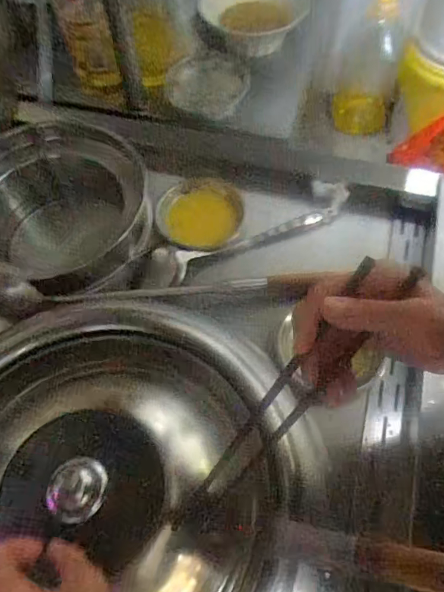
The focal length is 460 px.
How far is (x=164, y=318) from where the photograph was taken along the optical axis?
59.2cm

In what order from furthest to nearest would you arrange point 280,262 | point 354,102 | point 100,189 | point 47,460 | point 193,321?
point 354,102 → point 100,189 → point 280,262 → point 193,321 → point 47,460

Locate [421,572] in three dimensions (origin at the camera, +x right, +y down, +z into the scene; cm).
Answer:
(16.9, 23.3, 37.6)

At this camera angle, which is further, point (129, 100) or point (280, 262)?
point (129, 100)

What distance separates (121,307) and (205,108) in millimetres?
532

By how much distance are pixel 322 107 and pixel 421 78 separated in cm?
43.8

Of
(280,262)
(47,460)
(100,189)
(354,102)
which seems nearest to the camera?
(47,460)

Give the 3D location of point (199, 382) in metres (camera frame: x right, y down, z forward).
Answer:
(-0.026, 0.102, 0.540)

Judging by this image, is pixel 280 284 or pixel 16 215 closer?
pixel 280 284

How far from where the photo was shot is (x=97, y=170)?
0.817m

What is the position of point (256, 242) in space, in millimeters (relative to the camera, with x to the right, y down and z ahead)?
(56, -85, 742)

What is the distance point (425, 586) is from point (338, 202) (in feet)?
1.880

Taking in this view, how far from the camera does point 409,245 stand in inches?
29.36

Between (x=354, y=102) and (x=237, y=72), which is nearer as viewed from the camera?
(x=237, y=72)

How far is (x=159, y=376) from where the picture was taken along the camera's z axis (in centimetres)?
53.8

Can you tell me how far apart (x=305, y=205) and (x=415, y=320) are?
1.734 feet

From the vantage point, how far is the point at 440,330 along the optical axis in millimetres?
301

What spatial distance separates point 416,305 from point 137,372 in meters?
0.344

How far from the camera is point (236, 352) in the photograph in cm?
59.3

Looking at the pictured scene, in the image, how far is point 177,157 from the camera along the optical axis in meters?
0.847

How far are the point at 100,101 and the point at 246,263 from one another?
1.494 ft

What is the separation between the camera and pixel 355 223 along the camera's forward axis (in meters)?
0.783

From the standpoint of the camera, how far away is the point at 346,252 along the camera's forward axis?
776mm
